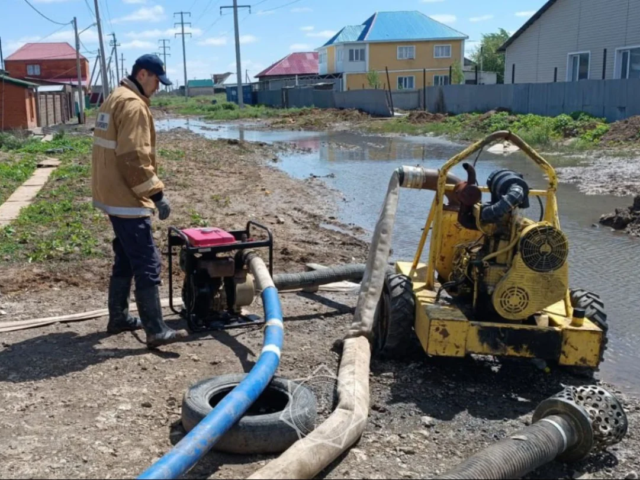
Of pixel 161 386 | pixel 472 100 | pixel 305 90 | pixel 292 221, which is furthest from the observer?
pixel 305 90

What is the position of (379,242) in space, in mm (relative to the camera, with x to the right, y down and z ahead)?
(478, 19, 5769)

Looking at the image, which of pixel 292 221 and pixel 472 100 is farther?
pixel 472 100

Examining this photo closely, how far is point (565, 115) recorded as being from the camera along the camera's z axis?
27.1 m

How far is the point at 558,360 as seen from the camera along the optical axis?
4906 mm

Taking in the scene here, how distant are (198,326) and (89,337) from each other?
2.92 feet

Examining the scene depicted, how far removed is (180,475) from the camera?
331cm

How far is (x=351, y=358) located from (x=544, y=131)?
874 inches

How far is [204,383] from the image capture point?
14.6 ft

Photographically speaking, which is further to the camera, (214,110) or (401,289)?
(214,110)

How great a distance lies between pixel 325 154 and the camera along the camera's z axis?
24.8 metres

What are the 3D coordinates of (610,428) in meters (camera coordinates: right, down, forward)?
(1.60, 1.04, 3.92)

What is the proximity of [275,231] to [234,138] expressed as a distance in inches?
949

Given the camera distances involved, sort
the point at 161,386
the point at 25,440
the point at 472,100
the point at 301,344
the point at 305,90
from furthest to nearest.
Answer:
1. the point at 305,90
2. the point at 472,100
3. the point at 301,344
4. the point at 161,386
5. the point at 25,440

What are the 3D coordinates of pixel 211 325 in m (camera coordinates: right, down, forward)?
(-0.90, 0.71, 5.90)

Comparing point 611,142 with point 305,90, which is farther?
point 305,90

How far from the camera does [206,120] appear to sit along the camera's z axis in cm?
5602

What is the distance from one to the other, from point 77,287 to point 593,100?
1013 inches

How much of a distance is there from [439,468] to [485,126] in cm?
2891

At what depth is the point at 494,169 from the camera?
1899 cm

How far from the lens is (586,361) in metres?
4.88

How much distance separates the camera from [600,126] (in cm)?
2455

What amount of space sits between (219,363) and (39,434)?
1.47m
